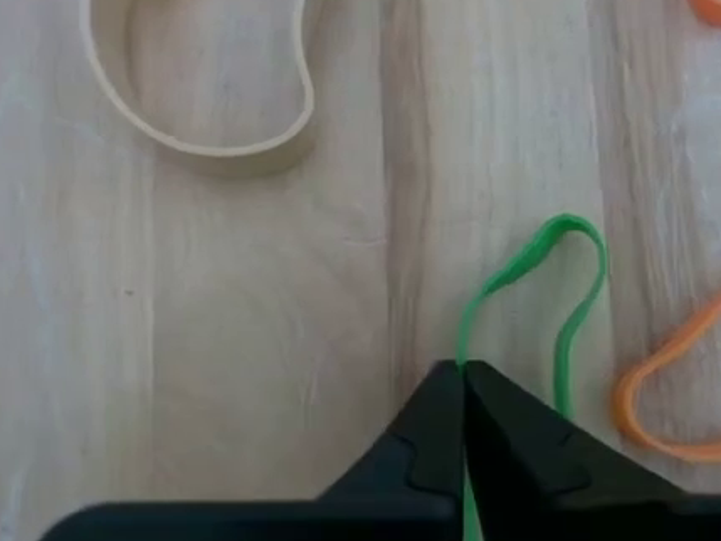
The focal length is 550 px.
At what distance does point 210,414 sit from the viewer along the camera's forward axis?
101mm

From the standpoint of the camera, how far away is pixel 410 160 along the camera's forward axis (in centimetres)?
10.8

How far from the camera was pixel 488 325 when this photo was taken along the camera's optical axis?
0.347ft

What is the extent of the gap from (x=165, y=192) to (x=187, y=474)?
52mm

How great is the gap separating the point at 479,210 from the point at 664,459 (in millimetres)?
63

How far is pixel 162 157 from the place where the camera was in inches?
4.22

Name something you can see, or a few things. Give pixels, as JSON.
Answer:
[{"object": "green rubber band", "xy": [540, 294]}, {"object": "tan band", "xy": [200, 78]}]

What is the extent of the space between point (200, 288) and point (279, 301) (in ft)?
0.049

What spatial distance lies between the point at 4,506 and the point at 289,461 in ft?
0.164

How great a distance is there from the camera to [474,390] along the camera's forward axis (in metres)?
0.088

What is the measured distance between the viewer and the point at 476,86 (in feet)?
0.361

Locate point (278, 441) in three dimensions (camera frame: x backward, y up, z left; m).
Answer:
(-0.101, -0.031, 0.015)

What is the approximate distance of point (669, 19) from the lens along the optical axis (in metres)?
0.115

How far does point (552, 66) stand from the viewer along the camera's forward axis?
112 millimetres

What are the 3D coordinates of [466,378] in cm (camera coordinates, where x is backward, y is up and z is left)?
(-9.5, -1.9, -1.9)
